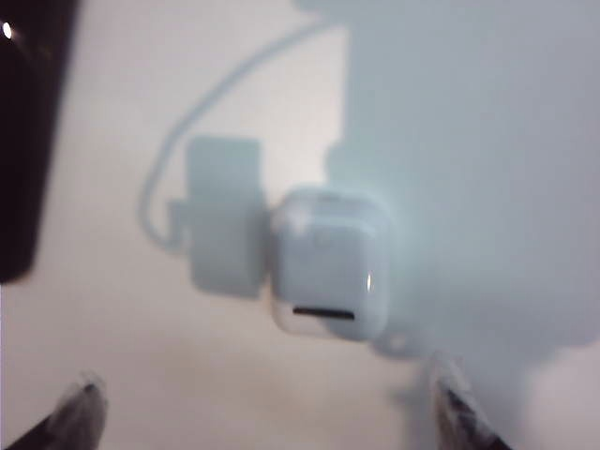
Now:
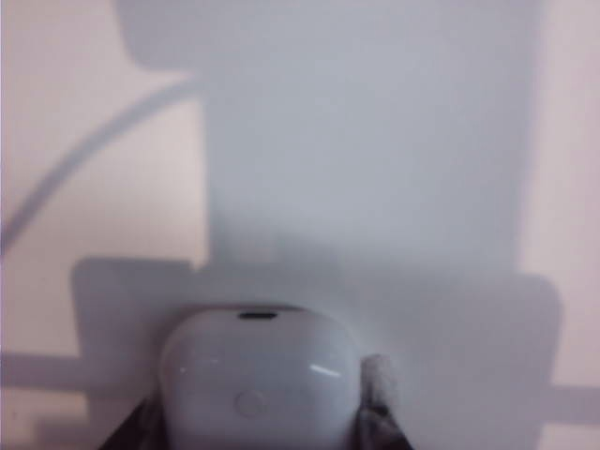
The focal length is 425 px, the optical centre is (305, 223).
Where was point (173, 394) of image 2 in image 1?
[284, 243]
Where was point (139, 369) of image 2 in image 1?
[255, 240]
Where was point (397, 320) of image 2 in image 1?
[415, 223]
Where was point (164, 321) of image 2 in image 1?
[275, 211]
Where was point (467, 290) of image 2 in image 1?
[460, 207]
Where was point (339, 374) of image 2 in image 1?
[376, 243]
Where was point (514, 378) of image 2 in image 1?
[484, 266]
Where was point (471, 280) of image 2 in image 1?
[462, 201]
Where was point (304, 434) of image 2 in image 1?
[353, 272]
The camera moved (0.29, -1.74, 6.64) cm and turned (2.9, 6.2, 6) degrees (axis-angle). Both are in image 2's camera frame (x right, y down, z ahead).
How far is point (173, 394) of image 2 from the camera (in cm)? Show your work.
Same point in image 1: (284, 243)
Lens distortion: small
With the camera's turn undone = (284, 243) rotated by (-2.9, -6.2, -6) degrees = (241, 270)
Disparity in y = 270 - 394 = -124 px
Pixels from centre = 270 - 223 = 47 px
Depth = (focal length * move down - pixels from centre * move ahead) / disparity = (425 * (-1.74) - 47 * 6.64) / (-124) = (-739.5 - 312.08) / (-124) = -1051.58 / (-124) = 8.5 cm
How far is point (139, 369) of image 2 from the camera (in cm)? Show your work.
Same point in image 1: (255, 240)
Lens distortion: small
With the camera's turn undone = (255, 240) rotated by (-2.9, -6.2, -6) degrees = (211, 270)
Disparity in y = 270 - 369 = -99 px
Pixels from centre = 270 - 223 = 47 px
Depth = (focal length * move down - pixels from centre * move ahead) / disparity = (425 * (-1.74) - 47 * 6.64) / (-99) = (-739.5 - 312.08) / (-99) = -1051.58 / (-99) = 10.6 cm
